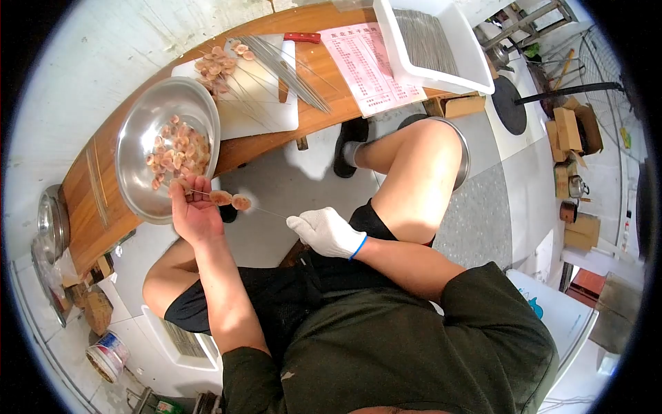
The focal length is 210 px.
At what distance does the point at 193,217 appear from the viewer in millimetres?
269

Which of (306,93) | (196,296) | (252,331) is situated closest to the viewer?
(252,331)

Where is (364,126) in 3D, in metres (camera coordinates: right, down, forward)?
(0.125, -0.322, 0.751)

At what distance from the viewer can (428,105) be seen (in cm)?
76.8

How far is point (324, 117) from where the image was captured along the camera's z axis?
0.47 meters

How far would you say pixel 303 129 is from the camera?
0.46m

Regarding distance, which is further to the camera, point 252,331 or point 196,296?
point 196,296

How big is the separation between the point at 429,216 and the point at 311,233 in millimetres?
219

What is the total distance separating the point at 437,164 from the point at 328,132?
0.52m

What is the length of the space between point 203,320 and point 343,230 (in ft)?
1.14

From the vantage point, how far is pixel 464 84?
37.6cm

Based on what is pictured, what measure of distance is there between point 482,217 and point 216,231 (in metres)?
1.15

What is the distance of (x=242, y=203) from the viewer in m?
0.33

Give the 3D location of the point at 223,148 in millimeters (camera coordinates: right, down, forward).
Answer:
(-260, -154, 454)

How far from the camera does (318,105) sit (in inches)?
18.02

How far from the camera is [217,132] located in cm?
34.4

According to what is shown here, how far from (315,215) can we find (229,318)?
0.23 m

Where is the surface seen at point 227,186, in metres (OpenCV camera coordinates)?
(-0.410, -0.099, 0.765)

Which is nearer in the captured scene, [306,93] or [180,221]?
[180,221]

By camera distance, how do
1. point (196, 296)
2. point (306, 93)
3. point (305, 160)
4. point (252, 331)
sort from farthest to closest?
1. point (305, 160)
2. point (306, 93)
3. point (196, 296)
4. point (252, 331)

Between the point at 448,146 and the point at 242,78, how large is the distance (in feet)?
1.59

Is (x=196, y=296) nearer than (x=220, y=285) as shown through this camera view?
No

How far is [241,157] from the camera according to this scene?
465mm
